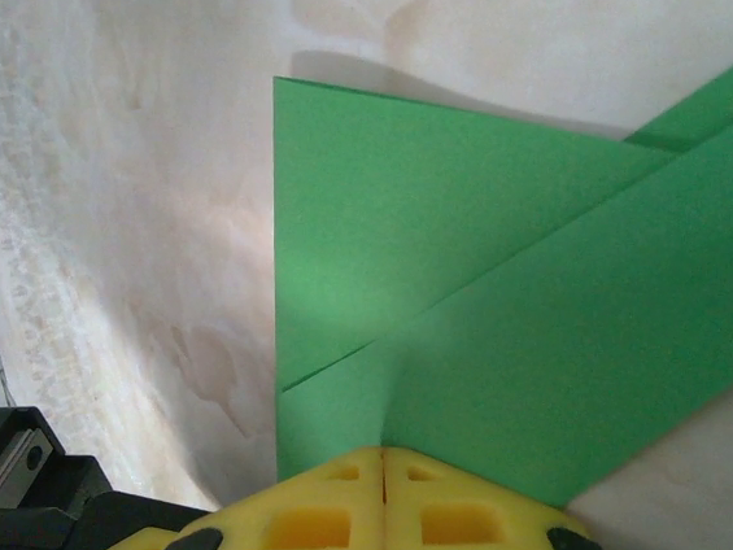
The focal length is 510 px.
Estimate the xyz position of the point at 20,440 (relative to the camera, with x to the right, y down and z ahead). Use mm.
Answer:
(-90, 43, 133)

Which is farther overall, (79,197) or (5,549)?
(79,197)

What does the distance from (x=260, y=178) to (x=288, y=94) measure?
0.072 feet

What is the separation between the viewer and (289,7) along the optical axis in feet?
0.283

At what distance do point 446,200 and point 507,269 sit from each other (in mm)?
13

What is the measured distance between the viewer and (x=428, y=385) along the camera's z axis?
80 mm

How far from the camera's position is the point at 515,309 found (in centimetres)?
6.6

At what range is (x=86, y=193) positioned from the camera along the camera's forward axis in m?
0.196

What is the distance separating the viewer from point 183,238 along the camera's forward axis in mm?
139

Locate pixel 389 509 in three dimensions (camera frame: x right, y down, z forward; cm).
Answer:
(0.3, 3.2, 6.8)

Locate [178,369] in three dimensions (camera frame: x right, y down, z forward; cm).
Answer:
(-6.1, 3.0, 16.6)

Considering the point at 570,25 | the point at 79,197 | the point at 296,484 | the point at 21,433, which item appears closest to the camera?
the point at 570,25

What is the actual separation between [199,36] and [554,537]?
113 millimetres

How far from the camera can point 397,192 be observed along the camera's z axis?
0.248 feet

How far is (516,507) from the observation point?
6.8cm

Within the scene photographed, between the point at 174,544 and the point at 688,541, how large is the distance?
0.060 metres

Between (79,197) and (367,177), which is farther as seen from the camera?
(79,197)

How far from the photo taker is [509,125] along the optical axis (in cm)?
6.0

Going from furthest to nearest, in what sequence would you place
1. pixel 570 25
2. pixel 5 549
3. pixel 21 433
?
pixel 21 433, pixel 5 549, pixel 570 25

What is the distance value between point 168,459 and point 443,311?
0.539 ft

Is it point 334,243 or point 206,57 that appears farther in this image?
point 206,57

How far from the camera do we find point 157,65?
5.02 inches

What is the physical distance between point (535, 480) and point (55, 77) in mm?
212
